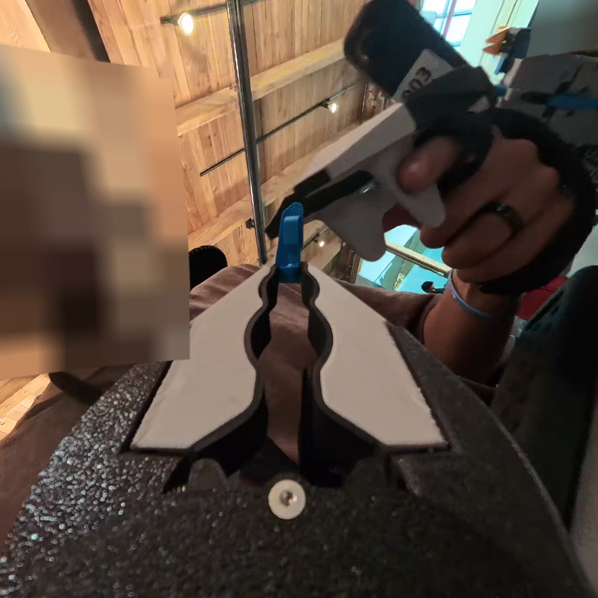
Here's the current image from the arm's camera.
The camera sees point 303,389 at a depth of 29.7 cm.
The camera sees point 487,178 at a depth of 17.9 cm.
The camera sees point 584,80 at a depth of 24.0 cm.
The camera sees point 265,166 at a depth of 420.1 cm.
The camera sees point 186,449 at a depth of 6.2 cm.
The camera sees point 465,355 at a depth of 32.0 cm.
